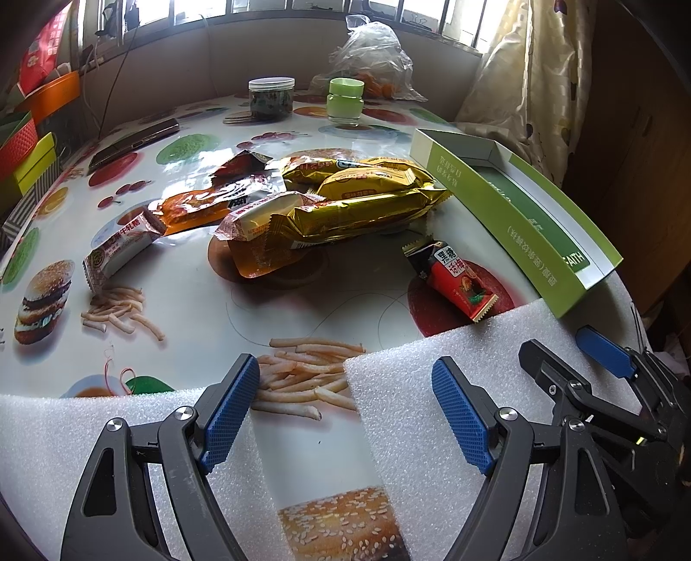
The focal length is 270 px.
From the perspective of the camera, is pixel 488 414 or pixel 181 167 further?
pixel 181 167

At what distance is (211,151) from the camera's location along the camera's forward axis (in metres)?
0.246

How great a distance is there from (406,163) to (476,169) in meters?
0.140

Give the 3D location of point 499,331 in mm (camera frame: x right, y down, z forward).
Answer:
(95, 25, 141)

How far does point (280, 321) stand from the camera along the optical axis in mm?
136

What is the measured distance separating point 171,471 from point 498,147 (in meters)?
0.438

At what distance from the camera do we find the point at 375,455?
0.324 ft

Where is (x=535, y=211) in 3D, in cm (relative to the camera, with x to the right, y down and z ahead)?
(22.5, -9.2, 24.1)

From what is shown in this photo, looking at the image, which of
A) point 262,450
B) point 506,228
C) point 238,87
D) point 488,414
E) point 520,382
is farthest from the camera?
point 238,87

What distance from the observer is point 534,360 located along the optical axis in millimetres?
117

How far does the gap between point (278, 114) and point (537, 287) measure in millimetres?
394

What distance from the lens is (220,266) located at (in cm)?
15.2

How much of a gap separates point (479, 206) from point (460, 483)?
0.210 meters

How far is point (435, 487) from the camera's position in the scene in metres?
0.089

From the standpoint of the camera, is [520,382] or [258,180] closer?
[520,382]

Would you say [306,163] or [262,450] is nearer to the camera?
[262,450]

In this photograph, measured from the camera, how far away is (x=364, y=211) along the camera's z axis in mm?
154

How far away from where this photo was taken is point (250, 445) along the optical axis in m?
0.096

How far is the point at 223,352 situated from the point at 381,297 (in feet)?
0.301

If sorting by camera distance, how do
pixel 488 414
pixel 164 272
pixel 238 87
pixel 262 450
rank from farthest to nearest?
1. pixel 238 87
2. pixel 164 272
3. pixel 262 450
4. pixel 488 414

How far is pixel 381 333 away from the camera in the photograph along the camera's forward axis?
0.139 m

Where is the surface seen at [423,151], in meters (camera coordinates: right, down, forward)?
(0.088, -0.152, 0.254)

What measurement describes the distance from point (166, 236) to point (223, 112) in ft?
1.093
